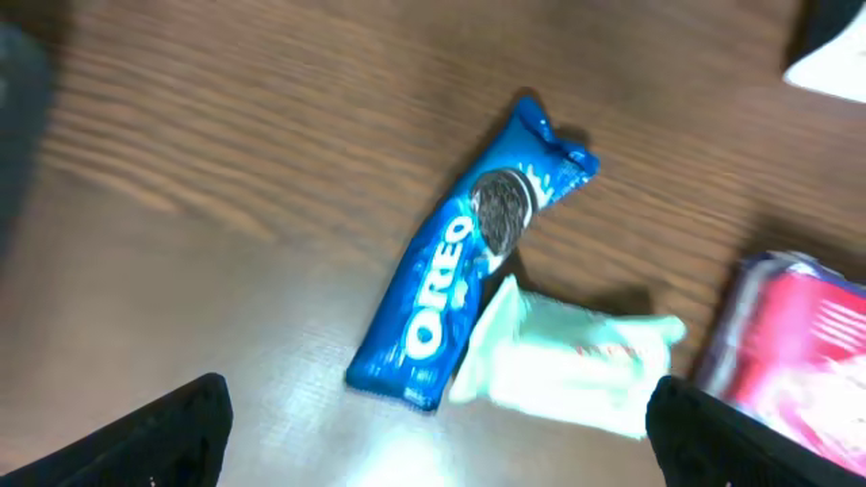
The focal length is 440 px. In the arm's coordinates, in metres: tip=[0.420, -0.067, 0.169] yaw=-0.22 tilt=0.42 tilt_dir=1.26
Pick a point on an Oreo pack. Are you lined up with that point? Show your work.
Oreo pack: at (460, 264)
Spot straight below the gripper: (423, 294)
Offset right in the picture: about 0.021 m
Offset up in the picture: about 0.017 m
Picture right, in the arm's axes = (cos(yaw), sin(yaw)) = (cos(-0.22), sin(-0.22)) = (0.976, -0.218)
Picture up, in the arm's axes = (-sin(yaw), cos(yaw)) = (0.218, 0.976)
Move = offset right * picture right + offset up * picture up = 0.021 * (0.976, -0.218) + 0.017 * (0.218, 0.976) = (0.024, 0.012) m
Target = tip + move = (0.420, -0.067) + (0.024, 0.012) = (0.444, -0.055) m
Distance to move = sqrt(0.024^2 + 0.012^2) = 0.027 m
Lined up (within 0.02 m)? 0.027 >= 0.02, so no
